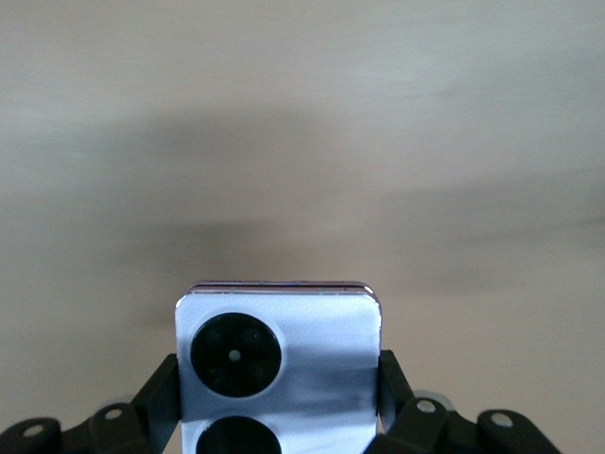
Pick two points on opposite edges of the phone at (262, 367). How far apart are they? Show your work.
Real span ≈ 7.5 cm
Opposite edges: (179, 367), (377, 367)
Span in the image = 377 - 179 = 198 px
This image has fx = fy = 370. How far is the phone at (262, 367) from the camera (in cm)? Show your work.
Depth = focal length × real span / span in the image = 370 × 7.5 / 198 = 14.0 cm
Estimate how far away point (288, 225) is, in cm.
29.1
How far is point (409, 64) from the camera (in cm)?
25.3
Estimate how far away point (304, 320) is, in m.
0.134
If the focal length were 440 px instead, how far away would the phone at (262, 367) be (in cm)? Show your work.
Depth = focal length × real span / span in the image = 440 × 7.5 / 198 = 16.7 cm
